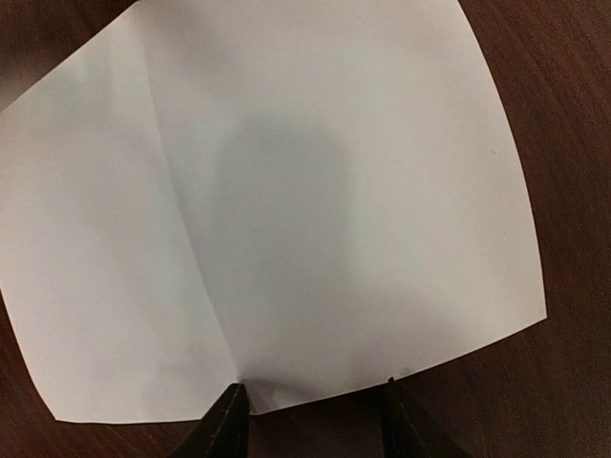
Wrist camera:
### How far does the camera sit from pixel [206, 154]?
9.0 centimeters

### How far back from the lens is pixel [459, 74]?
8.7 centimeters

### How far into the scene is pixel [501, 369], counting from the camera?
9.2 centimeters

